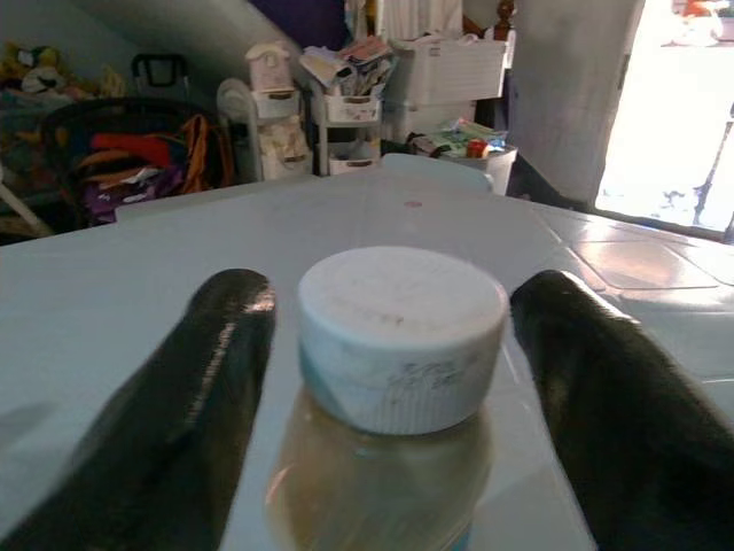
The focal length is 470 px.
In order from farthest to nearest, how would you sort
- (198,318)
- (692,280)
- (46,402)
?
1. (692,280)
2. (46,402)
3. (198,318)

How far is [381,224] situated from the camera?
0.527 meters

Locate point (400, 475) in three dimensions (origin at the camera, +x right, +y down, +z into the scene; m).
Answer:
(0.006, 0.036, 0.082)

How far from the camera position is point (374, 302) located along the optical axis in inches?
3.15

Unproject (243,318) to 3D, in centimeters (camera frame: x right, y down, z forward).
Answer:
(-2.1, 0.8, 7.8)

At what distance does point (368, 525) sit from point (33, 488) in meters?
0.190

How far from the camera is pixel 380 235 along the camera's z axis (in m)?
0.497

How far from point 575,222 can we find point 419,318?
54.6 cm

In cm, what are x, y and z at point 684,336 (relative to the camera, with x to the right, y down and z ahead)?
(22.9, 4.8, 33.4)

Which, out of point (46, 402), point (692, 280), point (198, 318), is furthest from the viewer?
point (692, 280)

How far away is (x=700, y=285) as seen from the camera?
412 millimetres

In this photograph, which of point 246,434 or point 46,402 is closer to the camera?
point 246,434

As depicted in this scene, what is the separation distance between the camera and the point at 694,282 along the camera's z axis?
0.416 m

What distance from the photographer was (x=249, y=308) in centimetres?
8.1

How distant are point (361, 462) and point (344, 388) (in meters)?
0.016

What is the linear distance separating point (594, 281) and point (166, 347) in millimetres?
415

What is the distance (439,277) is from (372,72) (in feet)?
4.902

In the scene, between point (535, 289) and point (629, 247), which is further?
point (629, 247)

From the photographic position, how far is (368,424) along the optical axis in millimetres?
77

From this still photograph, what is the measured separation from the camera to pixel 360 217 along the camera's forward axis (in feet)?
1.791

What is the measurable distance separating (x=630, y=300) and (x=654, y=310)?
2.0cm

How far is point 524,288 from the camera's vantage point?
3.87 inches

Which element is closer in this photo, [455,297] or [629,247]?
[455,297]
